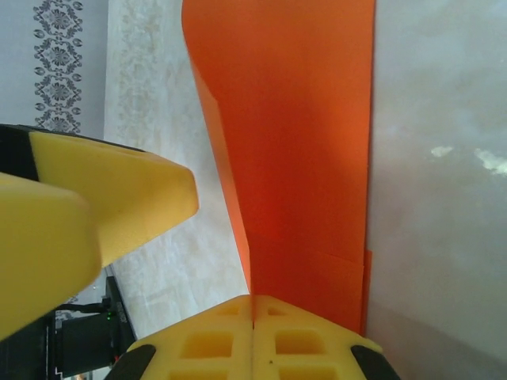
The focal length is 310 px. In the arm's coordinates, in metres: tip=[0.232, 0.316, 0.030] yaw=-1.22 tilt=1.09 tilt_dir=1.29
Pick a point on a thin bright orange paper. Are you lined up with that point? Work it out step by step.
Thin bright orange paper: at (282, 66)
Spot straight below the gripper: (300, 302)
Error right in the picture ~ -0.004 m
Error up in the picture ~ 0.083 m
Picture right, in the arm's axes = (cos(yaw), sin(yaw)) = (cos(-1.22), sin(-1.22)) = (0.344, -0.939)
Picture up, in the arm's axes = (-sin(yaw), cos(yaw)) = (0.939, 0.344)
Move = error right * picture right + error up * picture up = -0.004 * (0.344, -0.939) + 0.083 * (0.939, 0.344) = (0.077, 0.032) m
New position = tip + move = (0.232, 0.316) + (0.077, 0.032) = (0.309, 0.348) m
Distance to move = sqrt(0.077**2 + 0.032**2) = 0.083 m
Lined up (within 0.02 m)? 0.083 >= 0.02, so no
